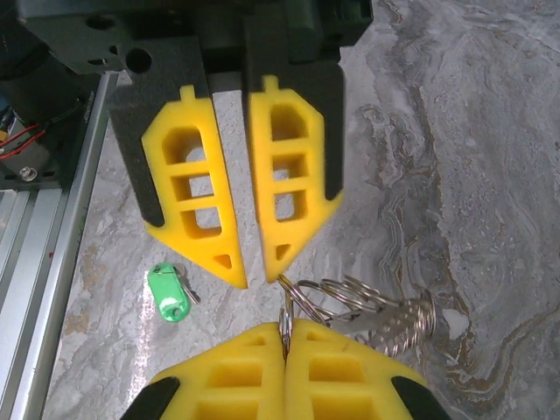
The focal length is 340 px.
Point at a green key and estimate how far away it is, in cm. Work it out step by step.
Position in the image: (173, 299)
Edges: (152, 268), (185, 316)
Apparent size = √((185 − 152)² + (316 − 268)²) = 58 px
Physical size ≈ 4.6 cm
Depth = focal length × physical size ÷ apparent size = 340 × 4.6 ÷ 58 = 27.0 cm
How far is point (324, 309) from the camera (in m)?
0.254
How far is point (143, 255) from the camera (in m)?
0.281
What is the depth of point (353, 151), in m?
0.330
